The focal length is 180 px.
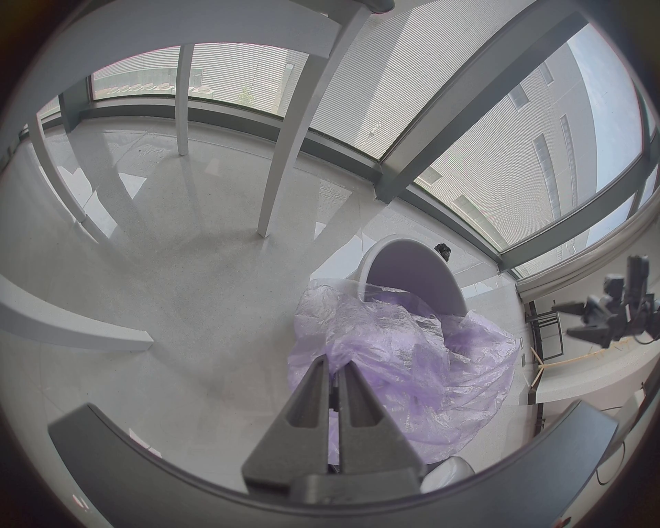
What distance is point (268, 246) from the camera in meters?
0.387

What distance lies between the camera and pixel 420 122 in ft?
1.483

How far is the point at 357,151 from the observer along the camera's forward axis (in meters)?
0.618

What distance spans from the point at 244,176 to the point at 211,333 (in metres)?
0.398

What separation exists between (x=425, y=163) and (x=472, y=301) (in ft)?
2.260

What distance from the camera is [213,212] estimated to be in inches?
13.94

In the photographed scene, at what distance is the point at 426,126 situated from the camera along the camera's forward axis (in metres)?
0.433

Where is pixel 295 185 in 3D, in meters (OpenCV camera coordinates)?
(-0.103, -0.233, 0.493)

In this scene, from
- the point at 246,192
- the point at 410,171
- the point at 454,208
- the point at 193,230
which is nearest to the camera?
the point at 193,230

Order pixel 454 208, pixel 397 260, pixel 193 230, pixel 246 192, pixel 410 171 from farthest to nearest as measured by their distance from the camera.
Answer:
pixel 454 208, pixel 410 171, pixel 246 192, pixel 193 230, pixel 397 260

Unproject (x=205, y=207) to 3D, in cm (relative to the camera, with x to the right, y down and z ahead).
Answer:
(-28.7, -13.2, 34.9)

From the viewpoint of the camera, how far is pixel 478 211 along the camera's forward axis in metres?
0.827

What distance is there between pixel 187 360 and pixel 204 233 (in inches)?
9.93

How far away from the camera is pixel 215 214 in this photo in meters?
0.355

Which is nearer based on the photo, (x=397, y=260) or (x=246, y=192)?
(x=397, y=260)

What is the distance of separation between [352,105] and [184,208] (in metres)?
0.583

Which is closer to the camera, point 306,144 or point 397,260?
point 397,260

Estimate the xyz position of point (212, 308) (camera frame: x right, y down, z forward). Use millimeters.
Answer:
(-217, 80, 288)

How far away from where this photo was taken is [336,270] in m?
0.444

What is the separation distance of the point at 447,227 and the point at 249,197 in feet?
3.217

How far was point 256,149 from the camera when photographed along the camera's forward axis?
0.482 meters

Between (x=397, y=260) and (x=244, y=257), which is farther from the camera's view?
(x=244, y=257)

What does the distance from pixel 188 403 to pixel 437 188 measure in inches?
43.51
